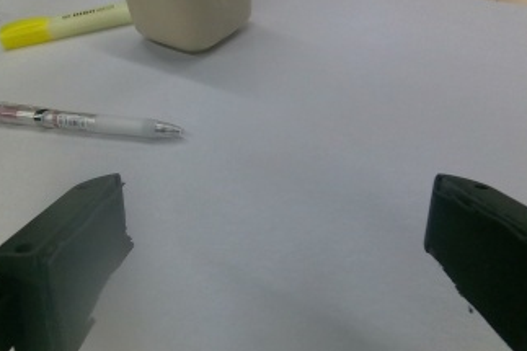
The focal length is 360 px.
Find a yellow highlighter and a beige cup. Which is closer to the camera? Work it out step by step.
Yellow highlighter: at (31, 31), depth ≈ 30.2 cm
Beige cup: at (190, 5), depth ≈ 24.4 cm
Comparison: 24.4 < 30.2
Closer to the camera: beige cup
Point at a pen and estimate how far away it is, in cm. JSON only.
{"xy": [0, 113], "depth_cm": 22.5}
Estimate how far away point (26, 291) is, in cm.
6.1
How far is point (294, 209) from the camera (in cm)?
16.9
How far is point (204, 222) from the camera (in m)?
0.167
